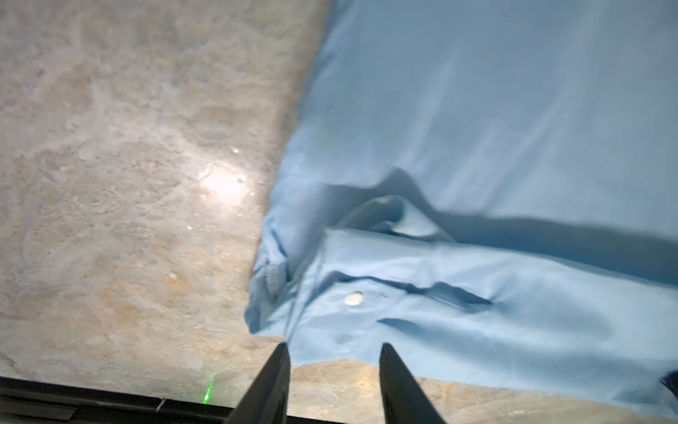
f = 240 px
- Camera-wise, the surface at (237, 293) or the surface at (398, 245), which is closer? Reply in plain English.
- The surface at (398, 245) is nearer.
- Which one is closer up, the pale button at (352, 299) or the surface at (529, 305)? Reply in plain English.
- That's the pale button at (352, 299).
- Give me the depth of the surface at (166, 229). I need it in cm. Reply in plain English.
- Estimated at 12.8 cm.
- Range to the surface at (111, 367)? I need it in cm. Reply in plain English.
- Looks like 18.1 cm.
- If you measured straight from the surface at (111, 367) to the pale button at (352, 299) with a ruler, what would you get? I need it in cm. Reply in plain English.
- Estimated: 19.7 cm.
- Which object, the surface at (123, 17) or the surface at (356, 364), has more distance to the camera? Reply in plain English.
- The farther one is the surface at (356, 364).
- How long would a straight line from the surface at (356, 364) to the surface at (237, 293) be? I need it in cm. Reply in plain English.
- The distance is about 12.6 cm.
